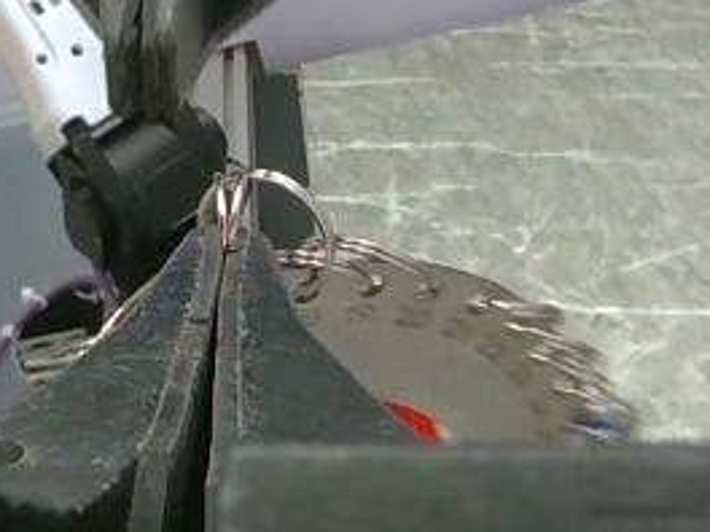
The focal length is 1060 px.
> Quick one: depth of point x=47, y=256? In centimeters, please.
70.3 cm, roughly.
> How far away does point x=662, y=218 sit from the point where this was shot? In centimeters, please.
63.0 cm from the camera.
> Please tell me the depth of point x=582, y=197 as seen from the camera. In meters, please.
I'd say 0.655 m.
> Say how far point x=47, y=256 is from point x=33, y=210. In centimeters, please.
I get 5.7 cm.
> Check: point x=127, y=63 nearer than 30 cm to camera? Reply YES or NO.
YES
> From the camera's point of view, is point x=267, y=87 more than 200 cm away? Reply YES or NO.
NO
